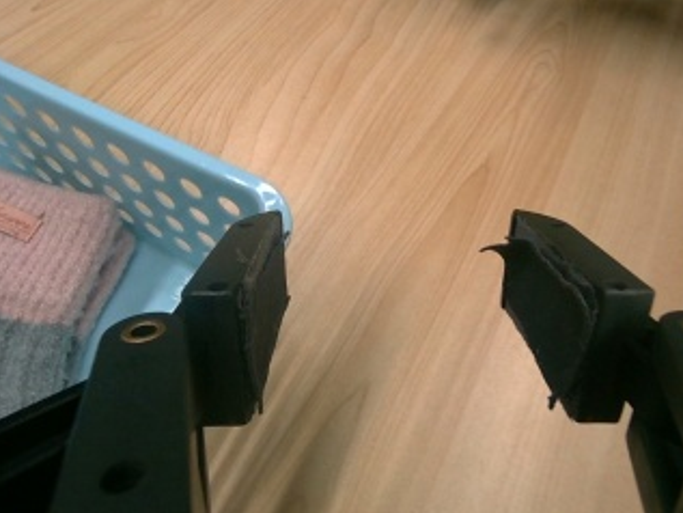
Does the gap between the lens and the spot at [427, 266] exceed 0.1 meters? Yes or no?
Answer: Yes.
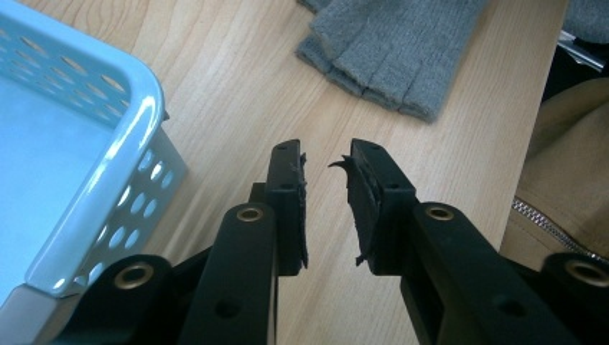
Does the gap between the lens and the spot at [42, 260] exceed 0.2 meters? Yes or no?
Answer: No.
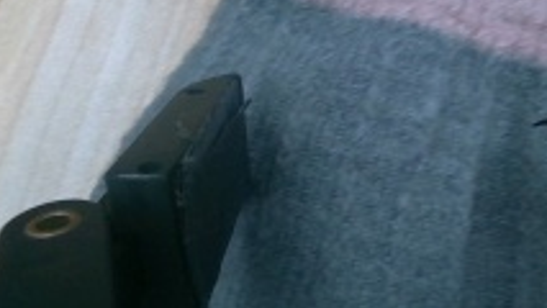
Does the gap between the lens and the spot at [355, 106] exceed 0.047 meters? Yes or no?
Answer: Yes.
